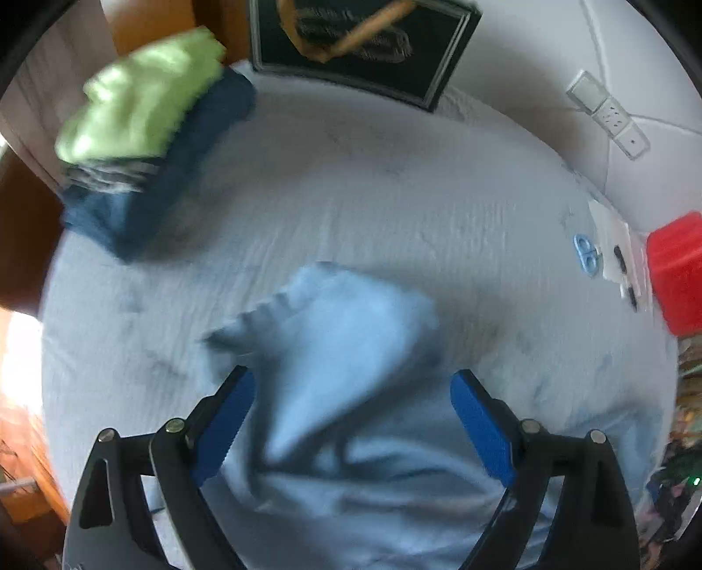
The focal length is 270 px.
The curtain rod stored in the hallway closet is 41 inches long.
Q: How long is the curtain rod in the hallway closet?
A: The curtain rod is 41 inches long.
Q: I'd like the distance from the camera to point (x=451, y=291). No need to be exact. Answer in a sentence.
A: It's roughly 9 inches from the lens.
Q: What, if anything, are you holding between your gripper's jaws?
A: Nothing, the jaws are open with no object gripped between them.
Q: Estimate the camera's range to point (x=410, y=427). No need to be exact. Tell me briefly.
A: Roughly 7 inches.
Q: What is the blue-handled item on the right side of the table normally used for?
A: Cutting paper or fabric
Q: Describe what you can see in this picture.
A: A crumpled blue cloth lies on a table with a pale cover, with a stack of folded fabric at the upper left, a dark sign at the top, and blue-handled scissors near a red object at the right.
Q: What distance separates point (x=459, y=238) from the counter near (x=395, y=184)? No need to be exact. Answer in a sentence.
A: I get 3 inches.
